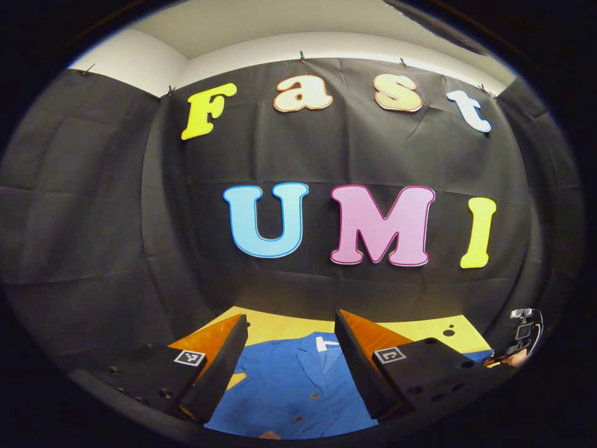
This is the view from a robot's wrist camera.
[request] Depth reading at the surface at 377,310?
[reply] The surface at 377,310 sits 67.4 centimeters from the camera.
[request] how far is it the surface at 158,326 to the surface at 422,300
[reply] In the real scene, the surface at 158,326 and the surface at 422,300 are separated by 119.8 centimeters, point to point.
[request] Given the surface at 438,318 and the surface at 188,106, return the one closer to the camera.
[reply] Of the surface at 438,318 and the surface at 188,106, the one in front from the camera's view is the surface at 438,318.
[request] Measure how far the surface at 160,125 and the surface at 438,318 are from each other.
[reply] Between the surface at 160,125 and the surface at 438,318, the distance is 167.2 centimeters.
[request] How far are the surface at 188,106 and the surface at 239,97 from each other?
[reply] In the real scene, the surface at 188,106 and the surface at 239,97 are separated by 29.5 centimeters, point to point.
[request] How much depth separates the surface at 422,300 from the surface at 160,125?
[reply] In this image, the surface at 160,125 is behind the surface at 422,300 by roughly 10.8 centimeters.
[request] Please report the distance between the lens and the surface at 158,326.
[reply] The surface at 158,326 sits 67.3 centimeters from the camera.
